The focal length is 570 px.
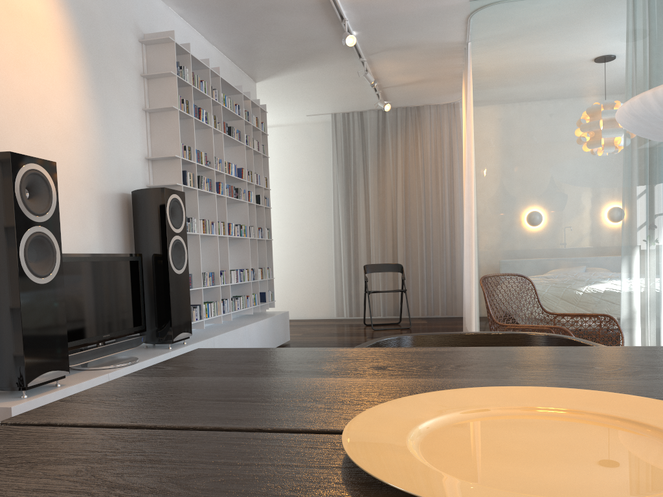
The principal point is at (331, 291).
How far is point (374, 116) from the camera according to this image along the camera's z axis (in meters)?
7.53

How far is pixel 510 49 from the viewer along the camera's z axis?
171 inches

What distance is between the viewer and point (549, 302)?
4.40 meters

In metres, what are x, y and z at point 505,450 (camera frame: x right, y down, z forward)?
(0.15, 0.14, 0.50)

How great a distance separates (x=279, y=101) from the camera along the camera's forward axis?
695 cm

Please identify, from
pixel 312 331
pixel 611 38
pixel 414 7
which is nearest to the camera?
pixel 611 38

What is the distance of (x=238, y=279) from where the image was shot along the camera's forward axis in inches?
197

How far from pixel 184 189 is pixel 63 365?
1941 millimetres

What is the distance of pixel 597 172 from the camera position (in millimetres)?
4276

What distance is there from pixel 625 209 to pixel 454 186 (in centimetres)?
326

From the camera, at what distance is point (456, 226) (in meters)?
7.39

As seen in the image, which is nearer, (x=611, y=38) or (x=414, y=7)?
(x=611, y=38)

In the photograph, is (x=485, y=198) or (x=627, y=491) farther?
(x=485, y=198)

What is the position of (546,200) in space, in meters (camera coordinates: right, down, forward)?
(1.64, -0.70, 4.36)

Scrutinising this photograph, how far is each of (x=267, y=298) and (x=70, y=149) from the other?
283cm

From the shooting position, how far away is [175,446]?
1.81ft

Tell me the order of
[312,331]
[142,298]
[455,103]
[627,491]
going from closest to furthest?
[627,491]
[142,298]
[312,331]
[455,103]

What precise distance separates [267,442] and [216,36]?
5.01m

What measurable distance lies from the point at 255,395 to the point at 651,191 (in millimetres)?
4324

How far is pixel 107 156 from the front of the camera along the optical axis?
3.48m

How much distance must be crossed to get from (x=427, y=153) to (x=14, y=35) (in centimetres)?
540

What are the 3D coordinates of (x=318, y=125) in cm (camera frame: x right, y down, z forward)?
(-18, -233, 801)

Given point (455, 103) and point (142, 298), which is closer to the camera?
point (142, 298)
